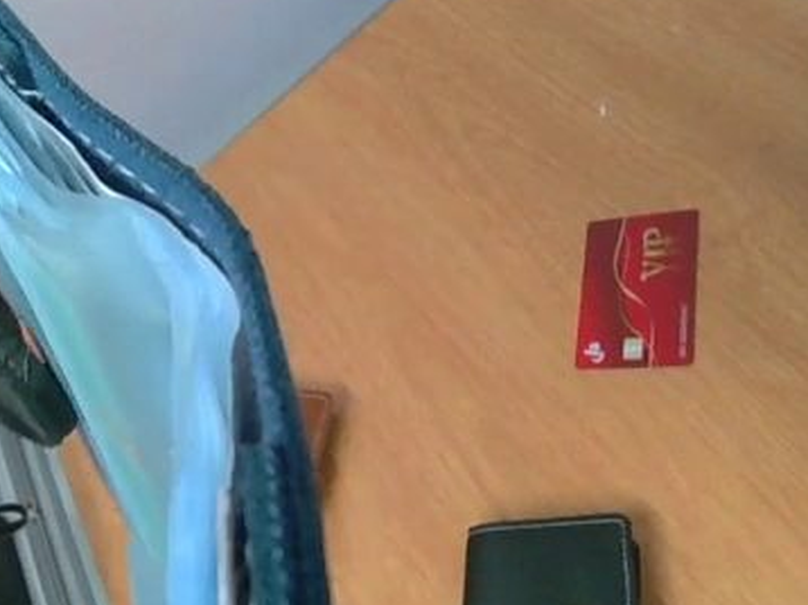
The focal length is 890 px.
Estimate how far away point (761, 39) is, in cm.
45.2
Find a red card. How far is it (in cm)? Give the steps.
Location: (637, 290)
Endpoints: (581, 290), (696, 290)
Size in pixels = 696 - 581 = 115 px
Actual size ~ 5.3 cm
Depth = focal length * actual size / size in pixels = 890 * 5.3 / 115 = 41.0 cm
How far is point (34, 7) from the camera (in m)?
0.594
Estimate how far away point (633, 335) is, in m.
0.419
